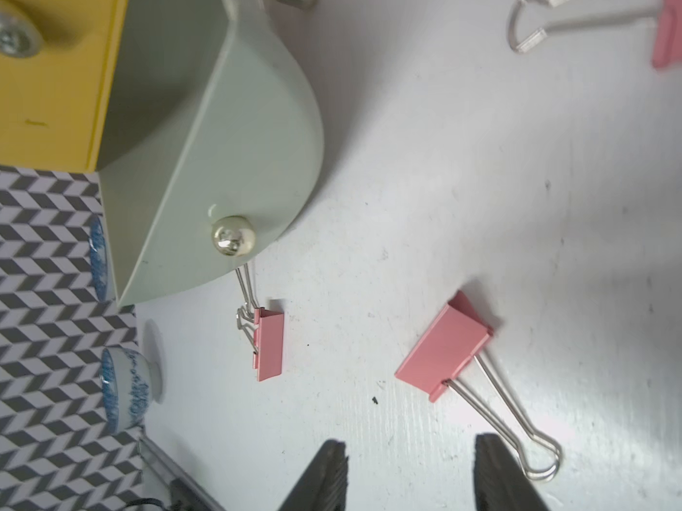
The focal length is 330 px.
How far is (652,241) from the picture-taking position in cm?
9.5

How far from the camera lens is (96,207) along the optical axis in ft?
2.14

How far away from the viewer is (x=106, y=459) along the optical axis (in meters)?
0.62

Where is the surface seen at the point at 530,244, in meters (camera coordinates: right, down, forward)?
(0.077, -0.004, 0.123)

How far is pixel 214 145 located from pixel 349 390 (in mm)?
150

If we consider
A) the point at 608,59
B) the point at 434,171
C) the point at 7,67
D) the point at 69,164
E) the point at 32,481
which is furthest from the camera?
the point at 32,481

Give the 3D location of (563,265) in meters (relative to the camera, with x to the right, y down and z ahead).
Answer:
(0.085, 0.004, 0.115)

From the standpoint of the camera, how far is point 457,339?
143 mm

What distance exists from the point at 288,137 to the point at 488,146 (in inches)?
3.53

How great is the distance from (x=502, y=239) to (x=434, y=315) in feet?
0.16

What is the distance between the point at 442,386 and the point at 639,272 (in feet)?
0.30

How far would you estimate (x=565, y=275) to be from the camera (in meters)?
0.12

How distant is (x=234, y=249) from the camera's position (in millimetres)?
188

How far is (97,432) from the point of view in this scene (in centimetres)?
62.0

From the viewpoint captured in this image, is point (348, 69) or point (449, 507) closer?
point (449, 507)

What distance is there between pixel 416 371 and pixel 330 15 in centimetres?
19.9

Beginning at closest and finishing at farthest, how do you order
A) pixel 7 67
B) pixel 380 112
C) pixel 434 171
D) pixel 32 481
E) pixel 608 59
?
1. pixel 608 59
2. pixel 434 171
3. pixel 380 112
4. pixel 7 67
5. pixel 32 481

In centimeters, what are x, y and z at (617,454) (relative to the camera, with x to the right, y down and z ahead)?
(9.9, 6.7, 10.5)

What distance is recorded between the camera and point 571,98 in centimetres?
11.1

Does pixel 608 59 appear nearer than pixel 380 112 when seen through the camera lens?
Yes

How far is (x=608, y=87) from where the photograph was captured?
0.336 ft

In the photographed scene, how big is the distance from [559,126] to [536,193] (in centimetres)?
2.4

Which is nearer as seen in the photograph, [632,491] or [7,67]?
[632,491]
